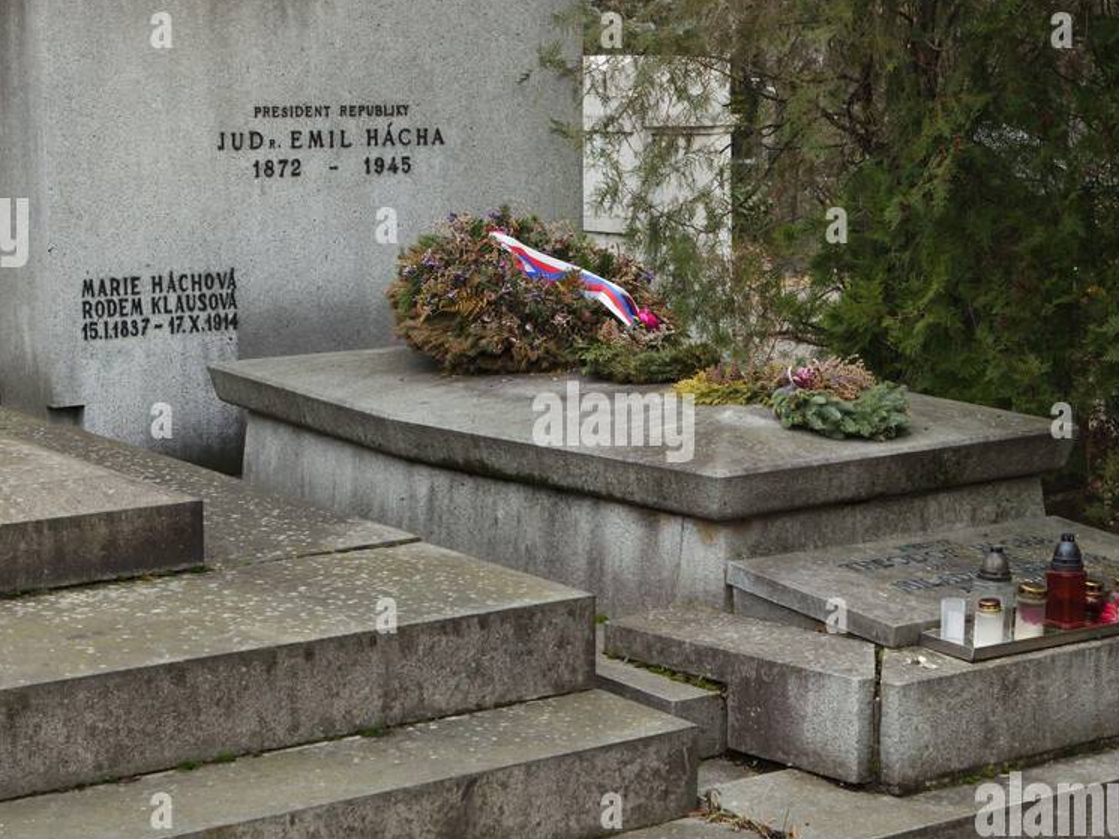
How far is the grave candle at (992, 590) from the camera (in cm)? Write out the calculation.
Edges: (999, 546), (987, 647)
Actual size: about 31.2 cm
Size in pixels = sqrt((999 - 987)^2 + (647 - 546)^2) = 102 px
Focal length: about 2010 px
Depth = focal length * actual size / size in pixels = 2010 * 31.2 / 102 = 614.8 cm
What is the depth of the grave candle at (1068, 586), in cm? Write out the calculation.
Edges: (1067, 532), (1065, 629)
Actual size: about 29.7 cm
Size in pixels = sqrt((1067 - 1065)^2 + (629 - 532)^2) = 97 px
Depth = focal length * actual size / size in pixels = 2010 * 29.7 / 97 = 615.4 cm
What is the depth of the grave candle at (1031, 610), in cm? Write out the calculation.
Edges: (1031, 580), (1028, 639)
Actual size: about 18.0 cm
Size in pixels = sqrt((1031 - 1028)^2 + (639 - 580)^2) = 59 px
Depth = focal length * actual size / size in pixels = 2010 * 18.0 / 59 = 613.2 cm
